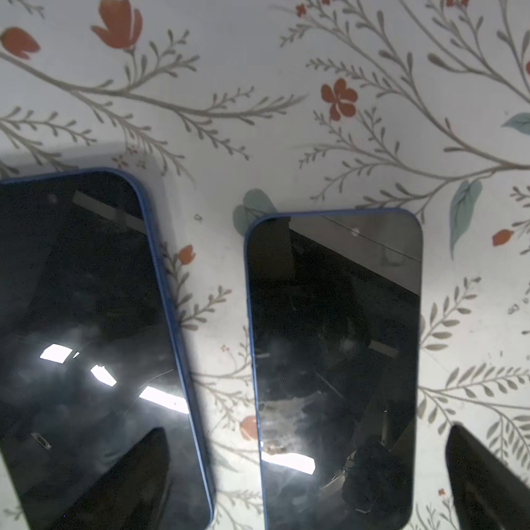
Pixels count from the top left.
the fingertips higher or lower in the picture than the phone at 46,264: lower
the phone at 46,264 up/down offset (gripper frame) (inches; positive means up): 1.6
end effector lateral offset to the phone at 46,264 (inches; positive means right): -3.6
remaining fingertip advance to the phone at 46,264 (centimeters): 3.5
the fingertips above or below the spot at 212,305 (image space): below
